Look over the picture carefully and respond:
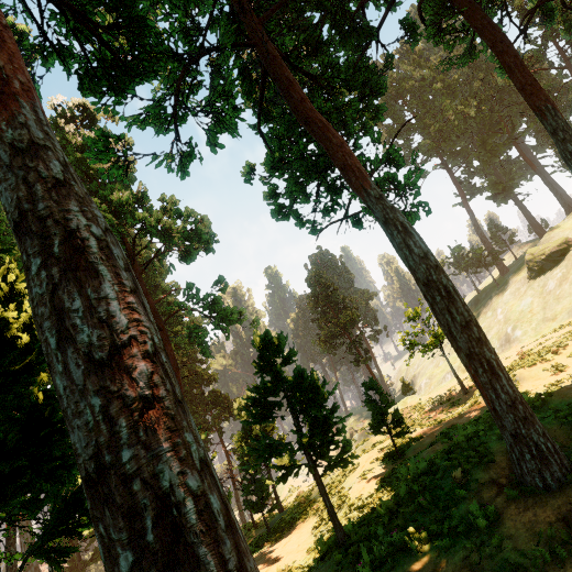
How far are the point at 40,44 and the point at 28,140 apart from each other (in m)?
8.54

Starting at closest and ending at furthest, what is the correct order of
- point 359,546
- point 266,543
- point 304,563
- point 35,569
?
point 359,546 → point 304,563 → point 266,543 → point 35,569

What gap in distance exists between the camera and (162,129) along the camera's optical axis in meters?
9.80

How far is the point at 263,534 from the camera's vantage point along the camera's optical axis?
814 inches

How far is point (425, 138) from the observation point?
6291cm

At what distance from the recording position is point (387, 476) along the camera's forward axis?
13682mm

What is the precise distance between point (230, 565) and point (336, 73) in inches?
622

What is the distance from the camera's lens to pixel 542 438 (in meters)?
7.00

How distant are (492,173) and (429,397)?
48427 mm

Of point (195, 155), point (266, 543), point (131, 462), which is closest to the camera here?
point (131, 462)

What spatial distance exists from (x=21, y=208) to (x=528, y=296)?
49.3m

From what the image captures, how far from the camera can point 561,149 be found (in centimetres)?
1047

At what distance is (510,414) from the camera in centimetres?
716

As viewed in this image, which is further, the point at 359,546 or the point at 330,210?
the point at 330,210

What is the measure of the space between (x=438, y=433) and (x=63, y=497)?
1434cm

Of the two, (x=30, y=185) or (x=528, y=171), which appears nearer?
(x=30, y=185)

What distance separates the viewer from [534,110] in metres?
10.7

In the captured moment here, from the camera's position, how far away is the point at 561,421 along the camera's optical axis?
8459 millimetres

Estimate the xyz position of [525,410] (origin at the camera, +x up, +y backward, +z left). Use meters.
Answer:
(-2.57, -7.14, -4.97)

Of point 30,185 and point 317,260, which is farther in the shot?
point 317,260

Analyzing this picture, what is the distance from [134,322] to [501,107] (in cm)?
7502

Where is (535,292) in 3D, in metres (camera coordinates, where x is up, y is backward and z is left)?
(-0.65, -40.09, -29.69)

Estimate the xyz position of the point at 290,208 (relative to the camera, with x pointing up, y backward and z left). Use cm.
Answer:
(411, -1826, -31)
